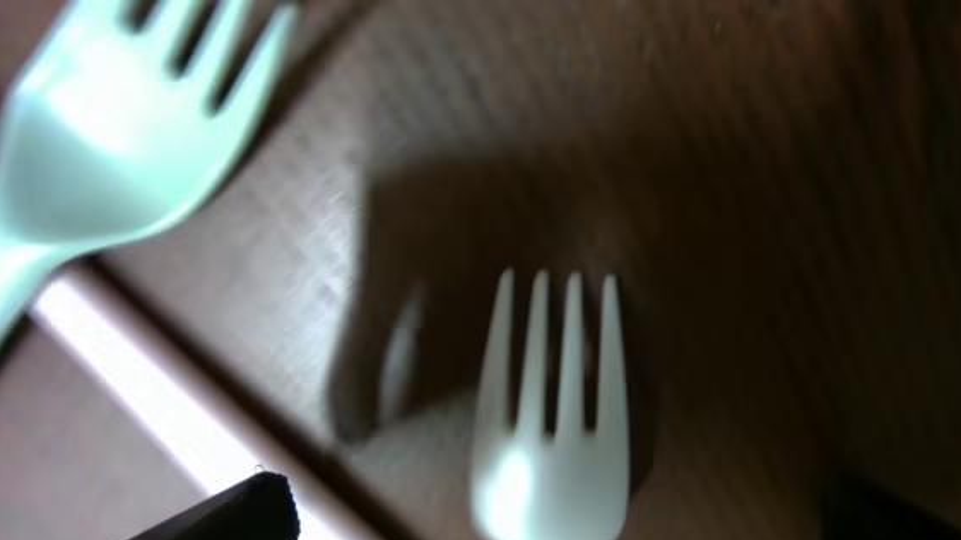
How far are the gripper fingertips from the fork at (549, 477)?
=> 0.007 m
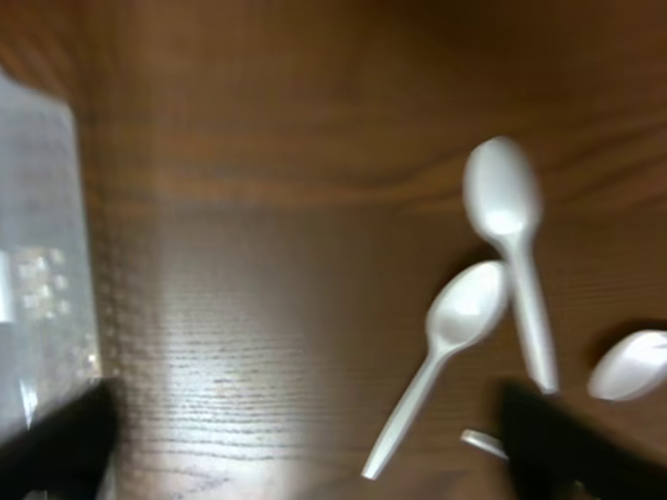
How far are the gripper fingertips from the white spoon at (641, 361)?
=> 0.300 m
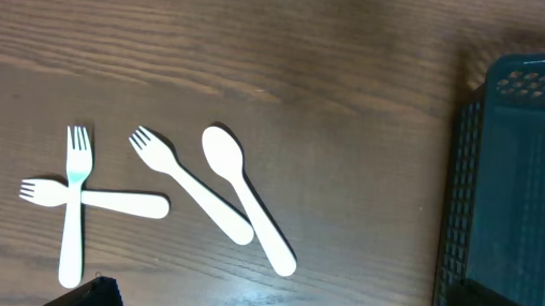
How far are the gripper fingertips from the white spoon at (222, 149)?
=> 0.260 m
